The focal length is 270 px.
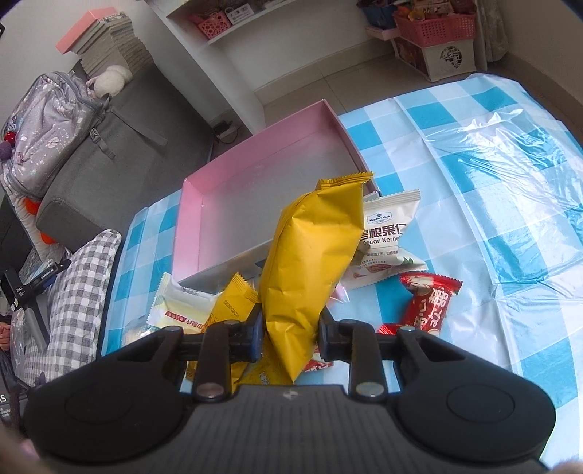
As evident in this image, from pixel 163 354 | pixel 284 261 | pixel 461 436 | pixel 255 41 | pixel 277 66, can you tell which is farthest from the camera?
pixel 277 66

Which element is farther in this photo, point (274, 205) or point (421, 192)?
point (274, 205)

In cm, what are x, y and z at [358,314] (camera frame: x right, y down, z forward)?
(6.0, 5.7, 22.5)

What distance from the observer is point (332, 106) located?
0.935 meters

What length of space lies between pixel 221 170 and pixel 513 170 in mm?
399

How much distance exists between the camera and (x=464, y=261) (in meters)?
0.199

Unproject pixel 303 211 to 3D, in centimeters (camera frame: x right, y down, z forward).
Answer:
(0.6, -1.6, 12.1)

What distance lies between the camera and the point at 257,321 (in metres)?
0.108

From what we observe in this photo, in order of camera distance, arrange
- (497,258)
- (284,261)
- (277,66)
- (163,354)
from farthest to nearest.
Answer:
(277,66) → (497,258) → (284,261) → (163,354)

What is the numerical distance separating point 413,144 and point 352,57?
3.452 ft

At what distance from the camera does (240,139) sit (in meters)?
1.101

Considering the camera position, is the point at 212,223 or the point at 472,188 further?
the point at 212,223

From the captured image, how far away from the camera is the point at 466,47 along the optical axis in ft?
2.036

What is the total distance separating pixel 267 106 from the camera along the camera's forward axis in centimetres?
115.6

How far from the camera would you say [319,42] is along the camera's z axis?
948mm

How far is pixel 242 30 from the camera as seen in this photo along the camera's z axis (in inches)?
33.61

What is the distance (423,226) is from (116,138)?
74.4 cm

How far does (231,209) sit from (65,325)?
15.26 inches

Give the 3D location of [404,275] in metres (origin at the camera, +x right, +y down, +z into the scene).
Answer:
(0.087, 0.021, 0.193)

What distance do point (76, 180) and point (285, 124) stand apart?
477mm

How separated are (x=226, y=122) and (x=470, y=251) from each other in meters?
1.220

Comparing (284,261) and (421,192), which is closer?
(284,261)

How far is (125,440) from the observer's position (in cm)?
3.4
